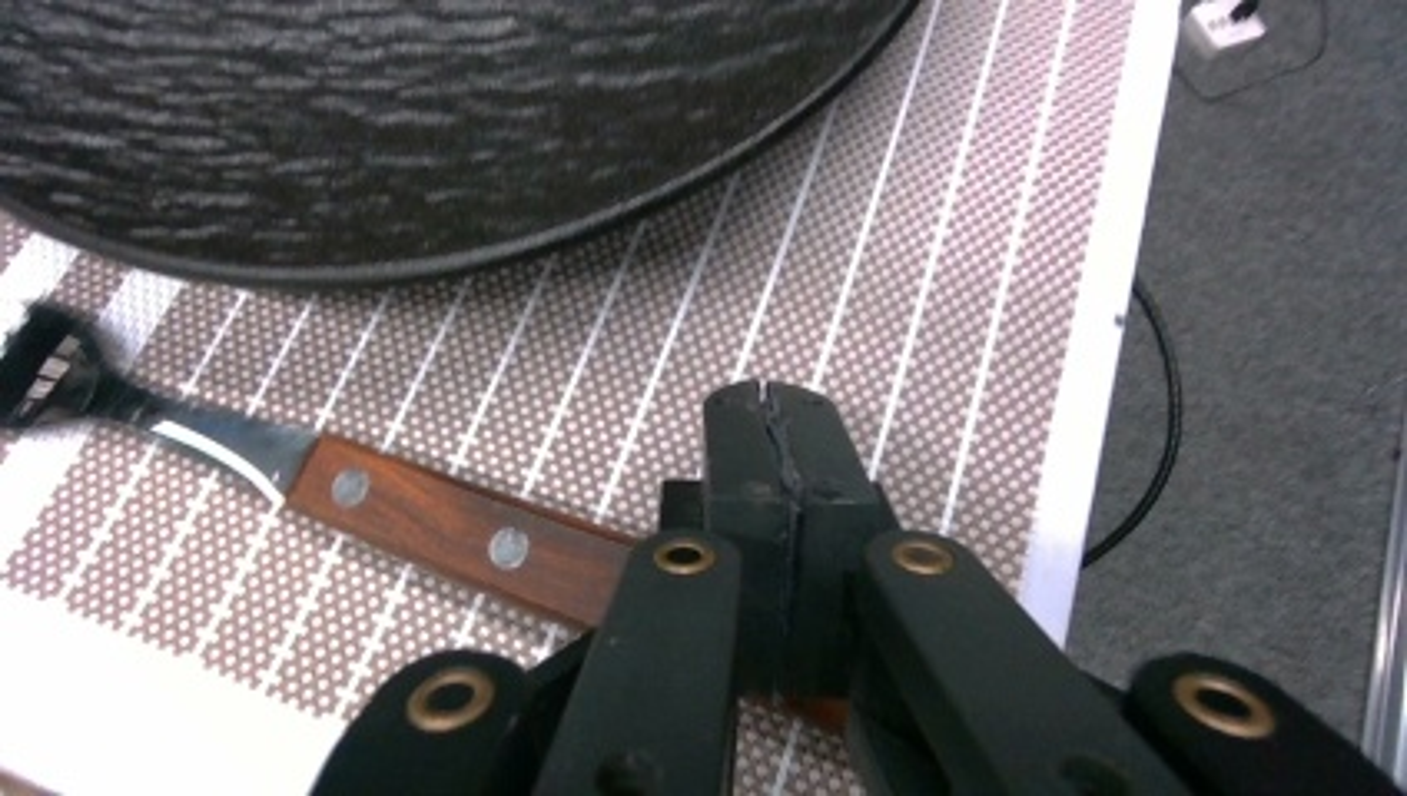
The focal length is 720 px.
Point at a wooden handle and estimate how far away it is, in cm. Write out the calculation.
Location: (446, 522)
Edges: (441, 574), (472, 486)
Size in pixels = √((472 - 441)² + (574 - 486)²) = 93 px
True size ≈ 1.3 cm
Distance = focal length × true size / size in pixels = 720 × 1.3 / 93 = 10.1 cm
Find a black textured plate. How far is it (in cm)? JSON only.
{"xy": [277, 140], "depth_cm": 12.1}
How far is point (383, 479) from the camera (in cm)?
10.8
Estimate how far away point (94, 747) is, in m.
0.107
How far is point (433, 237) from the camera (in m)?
0.105
